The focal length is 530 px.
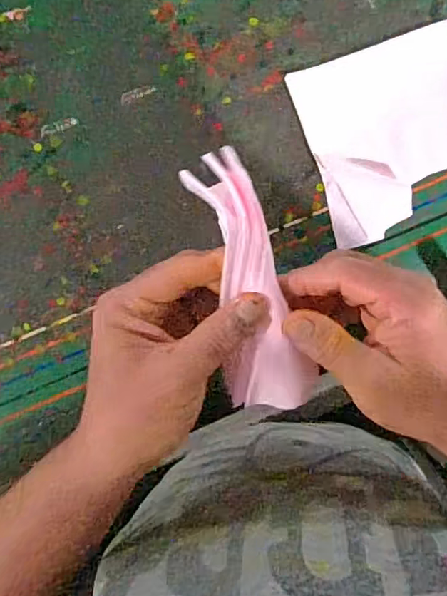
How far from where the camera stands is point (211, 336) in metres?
0.287

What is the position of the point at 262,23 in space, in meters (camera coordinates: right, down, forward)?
(0.036, -0.250, 0.467)

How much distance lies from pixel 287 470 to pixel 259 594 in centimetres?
10.7

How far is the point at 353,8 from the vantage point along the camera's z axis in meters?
0.471

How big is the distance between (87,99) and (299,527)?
386 mm

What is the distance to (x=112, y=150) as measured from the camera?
47.4 cm

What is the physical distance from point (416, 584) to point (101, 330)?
218mm

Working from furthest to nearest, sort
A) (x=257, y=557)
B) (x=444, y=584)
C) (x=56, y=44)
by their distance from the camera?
1. (x=56, y=44)
2. (x=257, y=557)
3. (x=444, y=584)

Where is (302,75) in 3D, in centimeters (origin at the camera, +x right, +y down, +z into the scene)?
(7.3, -20.5, 47.3)

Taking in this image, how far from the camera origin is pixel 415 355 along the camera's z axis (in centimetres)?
28.5

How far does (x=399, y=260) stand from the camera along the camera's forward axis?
0.491m

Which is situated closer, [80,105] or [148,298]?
[148,298]

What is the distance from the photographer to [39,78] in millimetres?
469

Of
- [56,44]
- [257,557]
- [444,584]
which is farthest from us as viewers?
[56,44]

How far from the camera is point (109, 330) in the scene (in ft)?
0.989

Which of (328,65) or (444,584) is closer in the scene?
(444,584)

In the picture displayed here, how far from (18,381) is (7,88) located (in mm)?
262

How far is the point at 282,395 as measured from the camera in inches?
12.82

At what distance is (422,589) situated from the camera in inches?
10.91

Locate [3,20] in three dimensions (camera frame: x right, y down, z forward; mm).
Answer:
(-193, -245, 463)

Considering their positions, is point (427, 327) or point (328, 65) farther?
point (328, 65)

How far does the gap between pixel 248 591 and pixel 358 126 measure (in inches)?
15.22

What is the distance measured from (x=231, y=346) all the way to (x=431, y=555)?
165 mm
